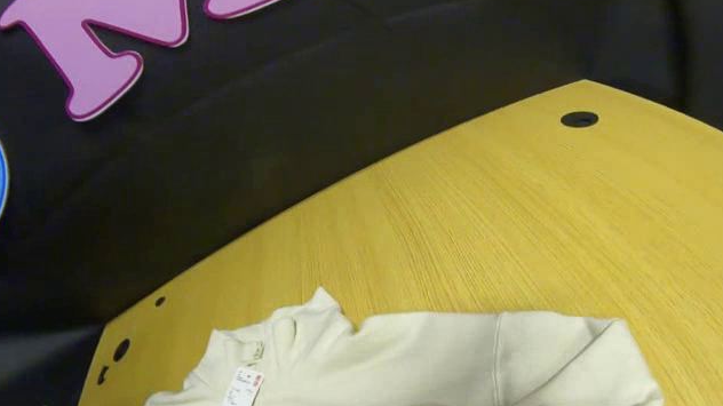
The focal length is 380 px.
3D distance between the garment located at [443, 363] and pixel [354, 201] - 33.3 cm.
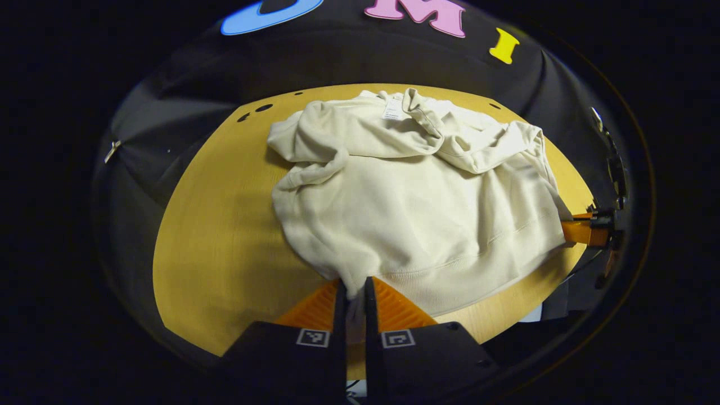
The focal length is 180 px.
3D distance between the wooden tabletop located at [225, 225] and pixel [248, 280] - 8.7 cm.
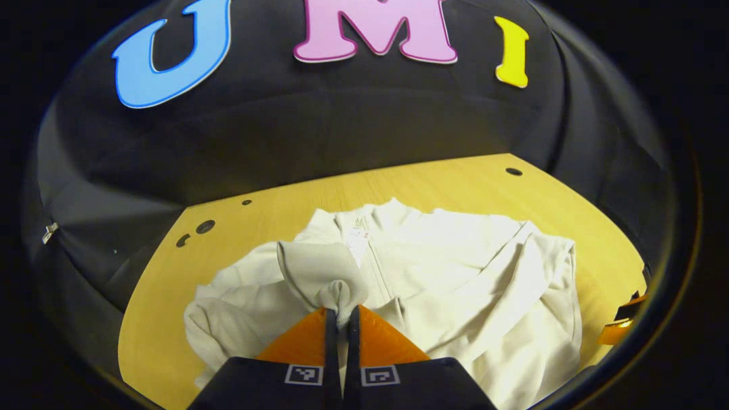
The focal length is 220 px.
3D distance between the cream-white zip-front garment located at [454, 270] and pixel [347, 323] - 17.9 cm.
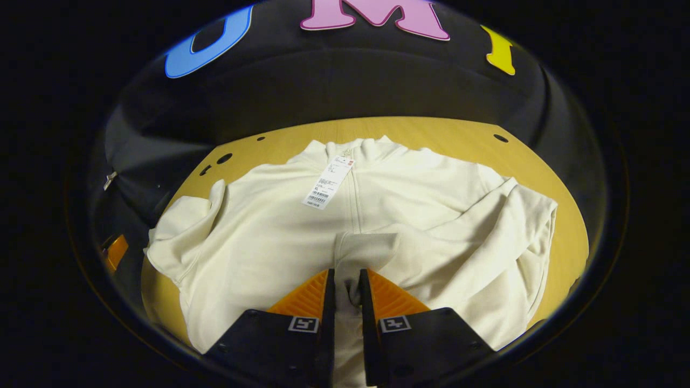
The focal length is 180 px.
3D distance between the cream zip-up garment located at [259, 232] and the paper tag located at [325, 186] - 12.2 cm.
